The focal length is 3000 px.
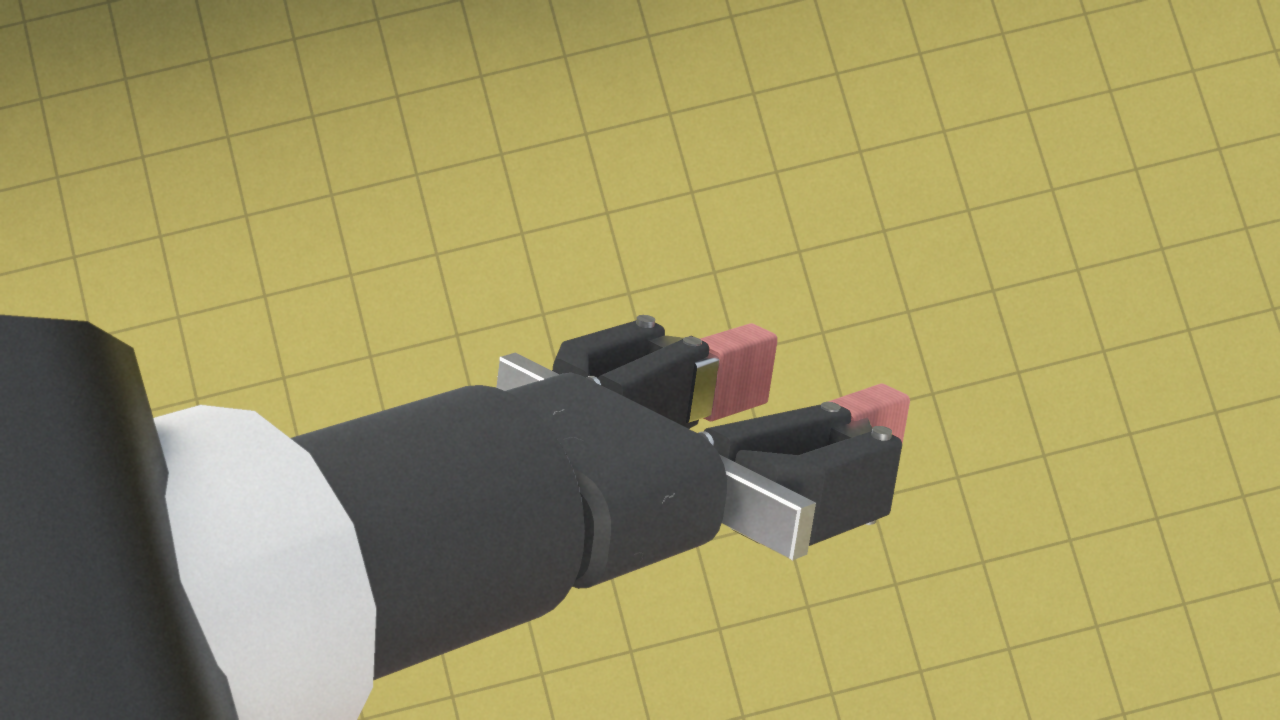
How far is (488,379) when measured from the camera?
0.914 m

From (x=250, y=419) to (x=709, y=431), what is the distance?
0.125 meters

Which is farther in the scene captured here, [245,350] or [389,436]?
[245,350]

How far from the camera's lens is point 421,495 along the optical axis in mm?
589

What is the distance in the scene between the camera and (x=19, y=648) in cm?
49.7

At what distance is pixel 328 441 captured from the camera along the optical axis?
59.3 centimetres

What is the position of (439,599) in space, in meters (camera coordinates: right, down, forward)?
(-0.039, 0.047, 0.591)

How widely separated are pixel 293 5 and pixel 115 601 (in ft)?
1.529

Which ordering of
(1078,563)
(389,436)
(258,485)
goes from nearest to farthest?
(258,485) < (389,436) < (1078,563)

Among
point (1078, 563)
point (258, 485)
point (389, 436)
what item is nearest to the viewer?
point (258, 485)

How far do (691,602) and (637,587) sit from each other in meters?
0.017

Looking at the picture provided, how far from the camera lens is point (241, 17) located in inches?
37.39

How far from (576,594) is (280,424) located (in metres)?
0.104

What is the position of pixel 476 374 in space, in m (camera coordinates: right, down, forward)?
(-0.050, 0.004, 0.914)

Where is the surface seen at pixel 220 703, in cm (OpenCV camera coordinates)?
(-7.4, 6.1, 52.9)

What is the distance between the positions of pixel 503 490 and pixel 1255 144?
0.409 m

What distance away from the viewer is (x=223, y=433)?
22.25 inches

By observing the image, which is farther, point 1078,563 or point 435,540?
point 1078,563

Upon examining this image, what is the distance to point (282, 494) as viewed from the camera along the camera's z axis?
0.557 metres

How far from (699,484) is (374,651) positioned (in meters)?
0.091

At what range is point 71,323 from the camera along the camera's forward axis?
0.532m

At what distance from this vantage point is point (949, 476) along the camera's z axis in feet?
2.965

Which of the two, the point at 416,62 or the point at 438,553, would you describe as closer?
the point at 438,553
